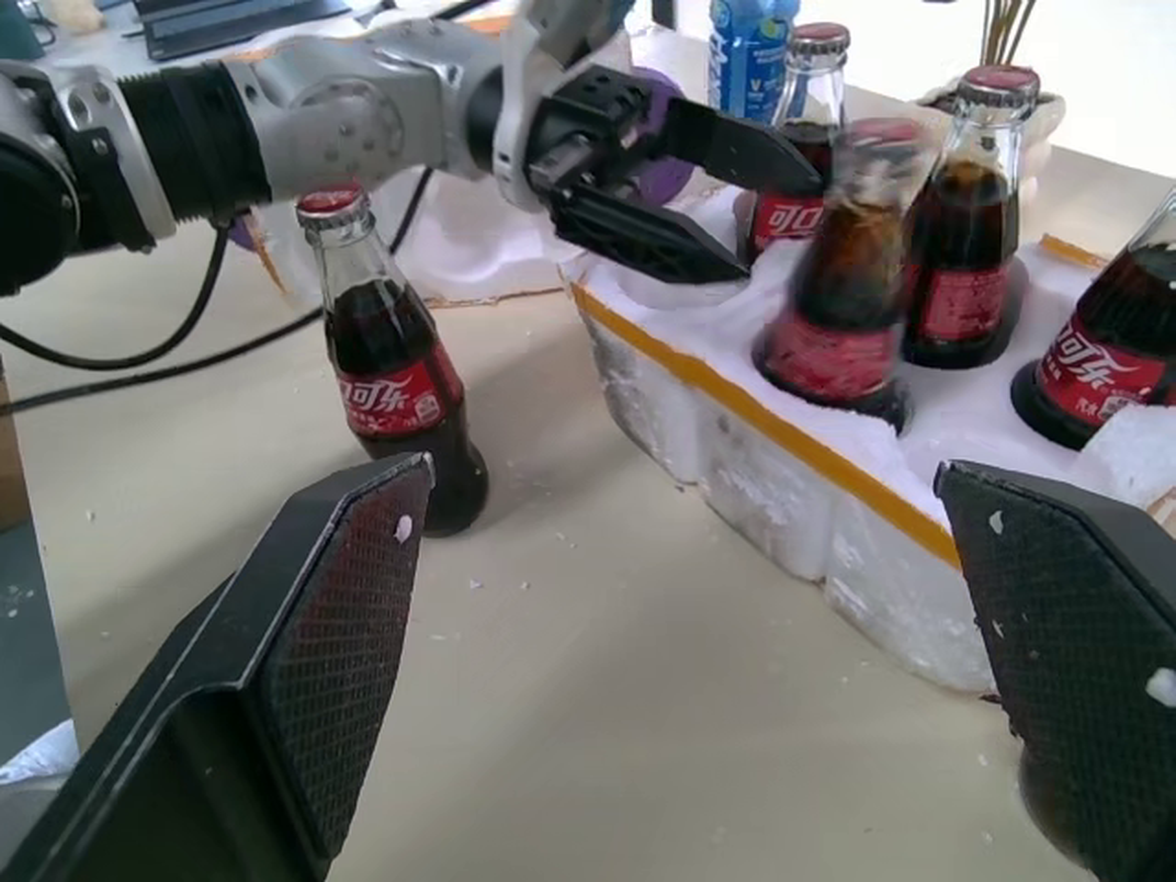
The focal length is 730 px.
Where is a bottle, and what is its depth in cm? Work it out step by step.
Position in the image: (401, 386)
Opposite edges: (337, 377), (443, 347)
Size in pixels = √((443 − 337)² + (377 − 347)²) = 110 px
Physical size ≈ 4.6 cm
Depth = focal length × physical size ÷ size in pixels = 730 × 4.6 ÷ 110 = 30.5 cm
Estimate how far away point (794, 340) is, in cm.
28.3
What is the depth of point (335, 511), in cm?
7.3
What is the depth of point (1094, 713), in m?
0.07
